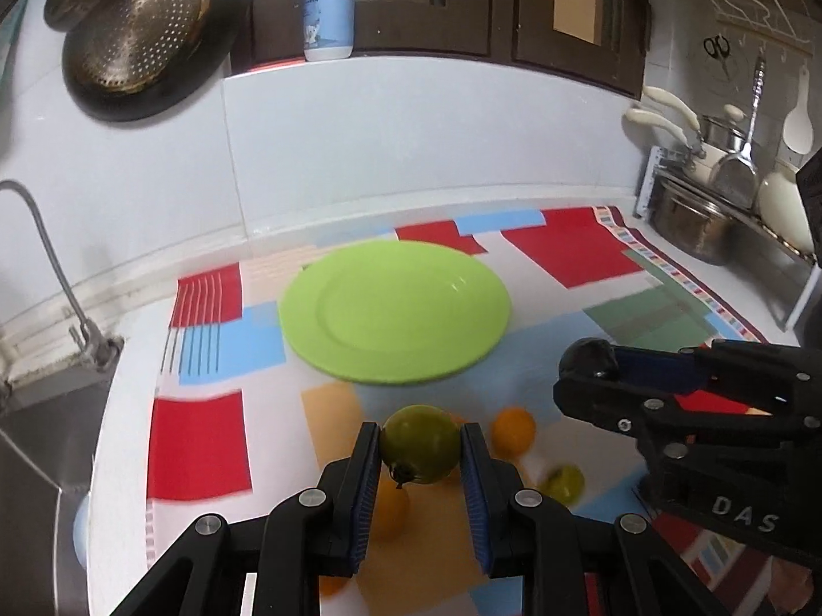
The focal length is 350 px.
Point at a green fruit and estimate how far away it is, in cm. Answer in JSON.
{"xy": [422, 439], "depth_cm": 10.5}
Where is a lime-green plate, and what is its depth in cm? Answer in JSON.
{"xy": [377, 312], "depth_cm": 33.3}
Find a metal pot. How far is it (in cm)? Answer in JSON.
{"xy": [691, 222], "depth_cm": 46.3}
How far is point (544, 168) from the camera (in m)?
0.484
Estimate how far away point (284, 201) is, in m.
0.380
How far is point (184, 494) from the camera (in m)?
0.187
